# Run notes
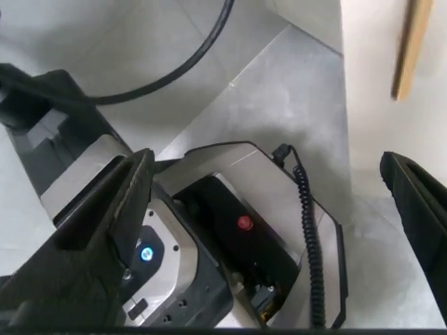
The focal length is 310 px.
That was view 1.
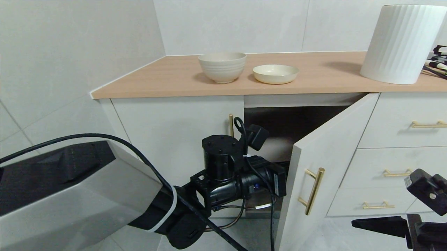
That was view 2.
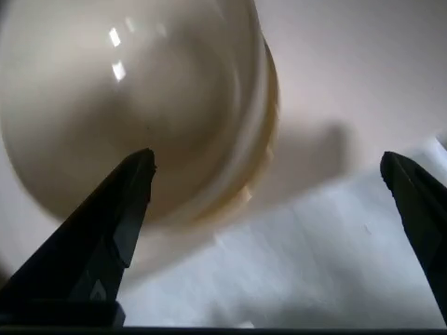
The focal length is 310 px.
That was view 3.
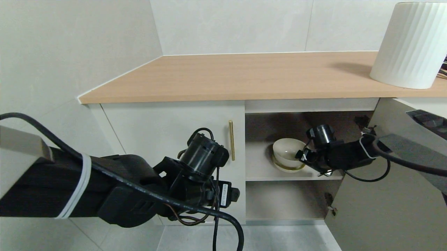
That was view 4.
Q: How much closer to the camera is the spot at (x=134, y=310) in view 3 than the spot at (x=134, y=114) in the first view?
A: 14.0 centimeters.
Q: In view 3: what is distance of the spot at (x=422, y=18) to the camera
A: Approx. 13.9 centimeters.
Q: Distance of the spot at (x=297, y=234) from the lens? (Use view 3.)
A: Approx. 55.3 centimeters.
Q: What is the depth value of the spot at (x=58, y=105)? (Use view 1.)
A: Approx. 60.7 centimeters.
